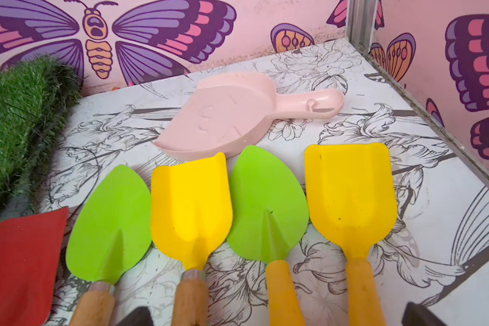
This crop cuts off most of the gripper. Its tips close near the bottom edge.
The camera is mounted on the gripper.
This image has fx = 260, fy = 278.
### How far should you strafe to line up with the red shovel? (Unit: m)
0.198 meters to the left

